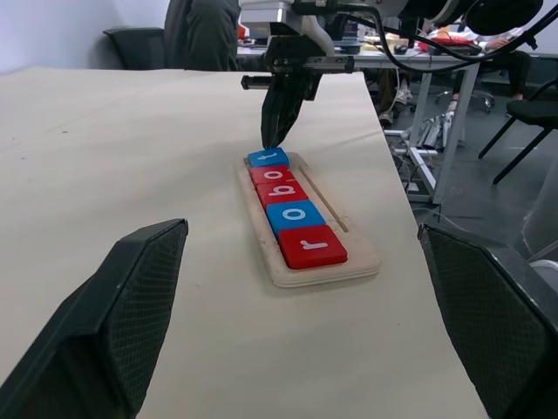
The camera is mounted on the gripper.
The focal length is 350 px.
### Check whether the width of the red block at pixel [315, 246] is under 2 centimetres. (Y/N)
N

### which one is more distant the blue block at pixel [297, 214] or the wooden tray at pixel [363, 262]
blue block

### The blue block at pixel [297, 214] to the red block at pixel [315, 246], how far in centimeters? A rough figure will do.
4

